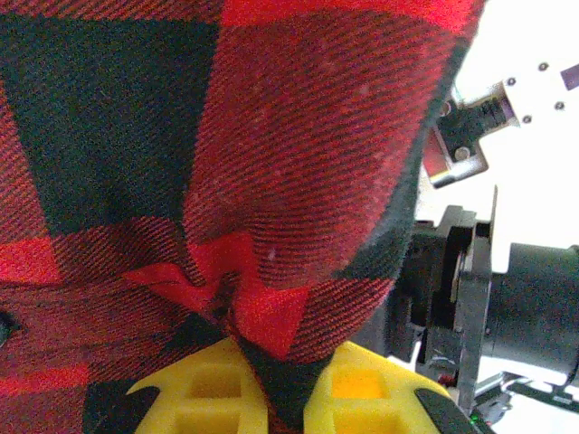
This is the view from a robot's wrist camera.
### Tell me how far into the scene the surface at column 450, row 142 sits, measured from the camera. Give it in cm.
14 centimetres

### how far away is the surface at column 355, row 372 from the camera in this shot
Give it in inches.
3 inches

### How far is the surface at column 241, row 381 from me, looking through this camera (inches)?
3 inches

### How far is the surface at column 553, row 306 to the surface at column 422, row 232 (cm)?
5 centimetres

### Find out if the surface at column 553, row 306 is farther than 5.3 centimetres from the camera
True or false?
true

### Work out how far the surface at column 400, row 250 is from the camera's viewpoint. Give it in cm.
6 centimetres

